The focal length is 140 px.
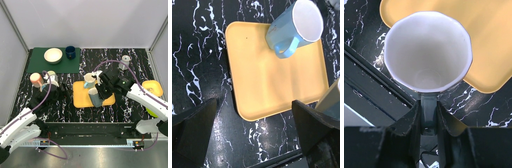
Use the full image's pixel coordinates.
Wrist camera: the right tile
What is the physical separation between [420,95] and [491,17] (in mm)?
236

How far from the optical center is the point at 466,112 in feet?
1.11

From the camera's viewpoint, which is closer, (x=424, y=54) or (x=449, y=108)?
(x=424, y=54)

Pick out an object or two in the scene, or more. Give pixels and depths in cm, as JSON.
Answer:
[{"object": "yellow tray", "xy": [506, 45], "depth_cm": 27.3}]

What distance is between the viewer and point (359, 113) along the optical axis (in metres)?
0.39

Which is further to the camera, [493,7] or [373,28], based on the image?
[373,28]

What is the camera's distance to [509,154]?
3.0cm

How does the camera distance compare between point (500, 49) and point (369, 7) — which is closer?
point (500, 49)

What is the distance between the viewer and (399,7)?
0.28 m

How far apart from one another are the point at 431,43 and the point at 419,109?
7.8 centimetres

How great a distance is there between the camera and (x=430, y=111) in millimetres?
125

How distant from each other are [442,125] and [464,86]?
248mm

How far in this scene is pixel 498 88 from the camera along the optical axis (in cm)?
29.3

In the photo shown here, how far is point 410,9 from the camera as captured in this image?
282mm

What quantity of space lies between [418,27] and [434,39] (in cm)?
2.1

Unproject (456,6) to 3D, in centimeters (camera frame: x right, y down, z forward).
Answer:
(5.6, -15.1, 26.6)

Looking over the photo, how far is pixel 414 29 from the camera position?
0.468 feet

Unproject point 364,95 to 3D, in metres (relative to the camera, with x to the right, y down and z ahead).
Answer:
(-0.169, 0.031, 0.369)
